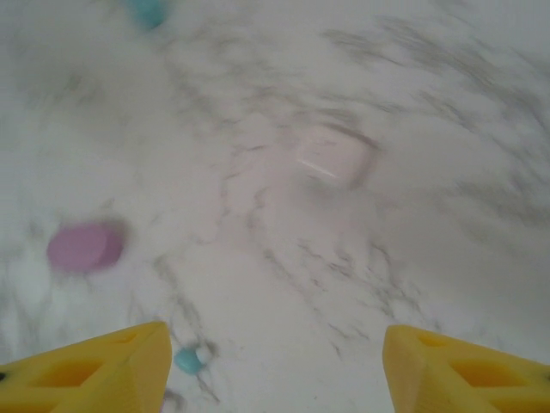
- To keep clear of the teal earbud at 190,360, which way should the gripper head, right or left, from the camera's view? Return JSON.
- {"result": "right"}
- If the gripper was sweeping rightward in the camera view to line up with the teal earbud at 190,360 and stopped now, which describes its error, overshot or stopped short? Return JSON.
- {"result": "overshot"}
